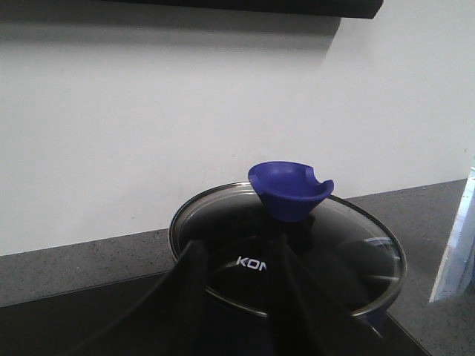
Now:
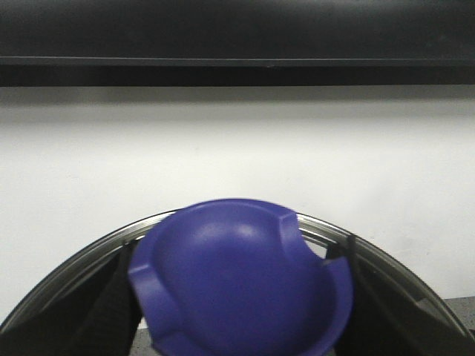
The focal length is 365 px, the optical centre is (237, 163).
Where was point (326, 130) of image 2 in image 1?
[184, 53]
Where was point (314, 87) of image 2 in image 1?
[169, 11]
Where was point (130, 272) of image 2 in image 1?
on the gripper
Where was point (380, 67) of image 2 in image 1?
out of view
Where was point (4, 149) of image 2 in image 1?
out of view
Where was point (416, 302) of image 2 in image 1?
on the gripper
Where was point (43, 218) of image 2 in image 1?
out of view
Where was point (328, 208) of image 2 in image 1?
[193, 126]
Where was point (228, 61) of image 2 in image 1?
out of view
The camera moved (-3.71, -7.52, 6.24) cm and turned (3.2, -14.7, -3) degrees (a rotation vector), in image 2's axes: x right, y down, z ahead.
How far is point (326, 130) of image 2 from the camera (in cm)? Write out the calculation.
In image 1: (184, 53)
Lens distortion: small
Corrected for the turn = (184, 53) rotated by (-3.2, 14.7, 3) degrees = (283, 75)
Shift in y = 75 - 130 = -55 px
Pixels from centre = 75 - 163 = -88 px
Depth = (focal length * move down - pixels from centre * move ahead) / shift = (365 * (-7.52) - (-88) * 6.24) / (-55) = (-2744.8 - (-549.12)) / (-55) = -2195.68 / (-55) = 39.9 cm
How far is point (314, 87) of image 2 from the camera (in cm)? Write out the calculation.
In image 1: (169, 11)
Lens distortion: small
Corrected for the turn = (169, 11) rotated by (-3.2, 14.7, 3) degrees = (271, 35)
Shift in y = 35 - 87 = -52 px
Pixels from centre = 35 - 163 = -128 px
Depth = (focal length * move down - pixels from centre * move ahead) / shift = (365 * (-7.52) - (-128) * 6.24) / (-52) = (-2744.8 - (-798.72)) / (-52) = -1946.08 / (-52) = 37.4 cm
